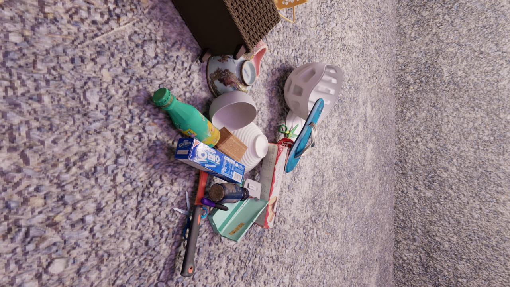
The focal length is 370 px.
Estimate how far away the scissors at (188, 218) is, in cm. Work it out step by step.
Opposite edges: (207, 208), (182, 237)
True size parallel to the image plane ≈ 9.9 cm
Size in pixels = √((207 − 182)² + (237 − 208)²) = 38 px
Depth = focal length × true size ÷ size in pixels = 370 × 9.9 ÷ 38 = 96.4 cm
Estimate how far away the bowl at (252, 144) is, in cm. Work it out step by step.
Opposite edges: (234, 130), (252, 169)
True size parallel to the image plane ≈ 13.5 cm
Size in pixels = √((252 − 234)² + (169 − 130)²) = 43 px
Depth = focal length × true size ÷ size in pixels = 370 × 13.5 ÷ 43 = 116.2 cm
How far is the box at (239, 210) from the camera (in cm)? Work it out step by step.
Opposite edges: (260, 184), (218, 234)
True size parallel to the image plane ≈ 19.5 cm
Size in pixels = √((260 − 218)² + (234 − 184)²) = 65 px
Depth = focal length × true size ÷ size in pixels = 370 × 19.5 ÷ 65 = 111.0 cm
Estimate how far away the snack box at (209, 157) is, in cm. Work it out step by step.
Opposite edges: (176, 145), (243, 175)
True size parallel to the image plane ≈ 19.2 cm
Size in pixels = √((243 − 176)² + (175 − 145)²) = 73 px
Depth = focal length × true size ÷ size in pixels = 370 × 19.2 ÷ 73 = 97.3 cm
